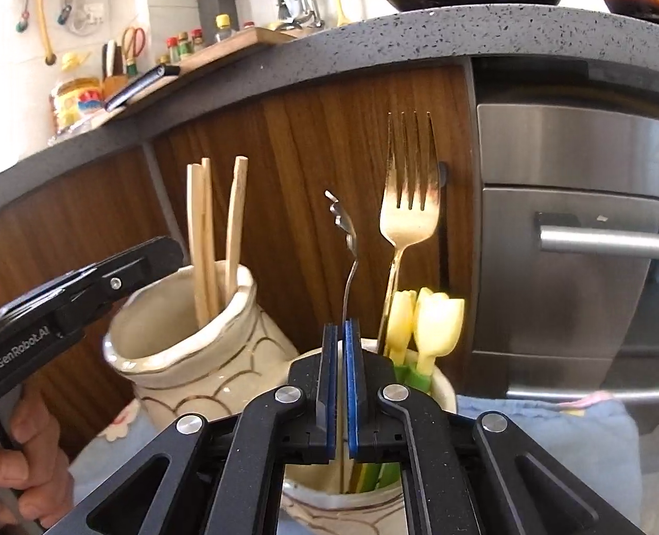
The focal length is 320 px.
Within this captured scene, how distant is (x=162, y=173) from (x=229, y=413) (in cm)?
46.1

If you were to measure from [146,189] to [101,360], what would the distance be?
0.287 metres

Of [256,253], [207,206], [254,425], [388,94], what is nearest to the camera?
[254,425]

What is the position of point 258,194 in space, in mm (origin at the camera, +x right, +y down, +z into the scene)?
(-89, -91, 382)

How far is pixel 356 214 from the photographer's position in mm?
337

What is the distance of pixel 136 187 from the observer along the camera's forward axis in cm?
43.0

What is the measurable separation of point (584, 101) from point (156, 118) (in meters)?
0.506

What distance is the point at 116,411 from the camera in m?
0.404

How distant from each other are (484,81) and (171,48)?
31.20 inches

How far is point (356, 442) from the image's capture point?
0.225ft

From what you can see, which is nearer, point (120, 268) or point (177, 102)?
point (120, 268)

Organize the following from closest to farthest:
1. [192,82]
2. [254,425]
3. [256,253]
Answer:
1. [254,425]
2. [192,82]
3. [256,253]

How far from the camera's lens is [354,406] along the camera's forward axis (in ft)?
0.260

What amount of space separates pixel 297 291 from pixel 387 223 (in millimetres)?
321

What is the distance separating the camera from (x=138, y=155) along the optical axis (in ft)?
1.389

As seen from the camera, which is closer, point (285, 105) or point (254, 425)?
point (254, 425)

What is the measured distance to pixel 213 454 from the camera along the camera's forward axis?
6.5cm

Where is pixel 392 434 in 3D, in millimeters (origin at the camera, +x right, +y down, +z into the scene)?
(15, 42, 70)

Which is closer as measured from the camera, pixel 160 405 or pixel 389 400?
pixel 389 400

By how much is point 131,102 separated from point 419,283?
0.409 m

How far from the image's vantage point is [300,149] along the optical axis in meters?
0.323

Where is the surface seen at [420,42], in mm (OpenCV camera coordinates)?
(69, -174, 192)

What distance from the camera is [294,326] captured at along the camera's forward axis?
0.494 meters
